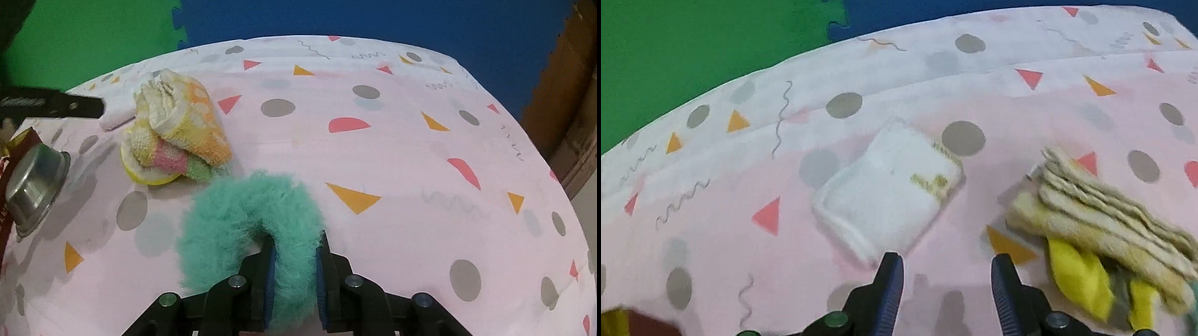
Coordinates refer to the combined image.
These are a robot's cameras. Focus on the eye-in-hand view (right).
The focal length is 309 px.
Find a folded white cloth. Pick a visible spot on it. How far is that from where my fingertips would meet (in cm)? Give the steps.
Where the fingertips would meet: pixel (945, 258), depth ≈ 13.1 cm
Folded white cloth: pixel (892, 193), depth ≈ 17.4 cm
Ahead = object depth - fingertip depth = 17.4 - 13.1 = 4.3 cm
Right of the fingertips ≈ -3.0 cm
Down from the fingertips ≈ -2.6 cm
Distance = √(ahead² + right² + down²) = √(4.3² + (-3.0)² + (-2.6)²) = 5.9 cm
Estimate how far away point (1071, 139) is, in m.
0.226
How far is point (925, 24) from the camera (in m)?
0.307
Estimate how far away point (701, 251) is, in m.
0.168
